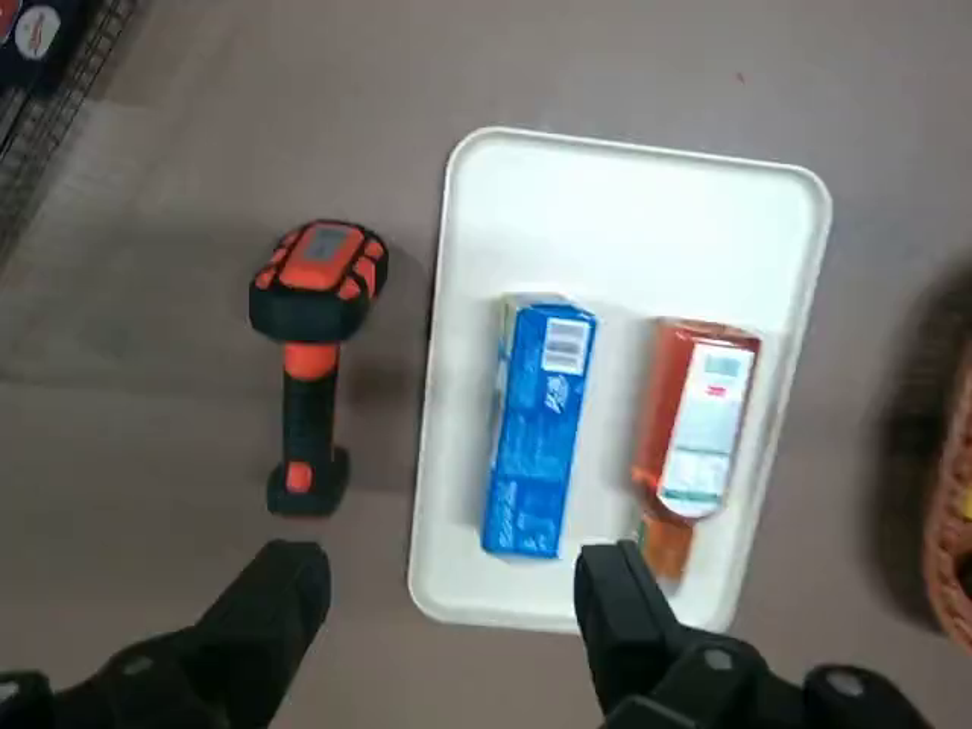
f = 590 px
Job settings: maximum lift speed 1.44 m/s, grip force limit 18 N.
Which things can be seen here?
Scanner, tray, blue box, reddish bottle, part of a basket, gripper

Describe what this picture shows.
A black gripper is over a table with an orange and black handheld scanner standing beside a white tray that holds a blue box and a reddish bottle.

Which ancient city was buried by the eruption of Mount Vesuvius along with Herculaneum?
Pompeii was buried along with Herculaneum in AD 79.

Estimate the true distance between the object seen at (x=541, y=427) and the white tray seen at (x=609, y=190).
17.0 cm.

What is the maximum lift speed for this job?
1.44 m/s

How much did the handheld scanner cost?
Can't tell from the photo

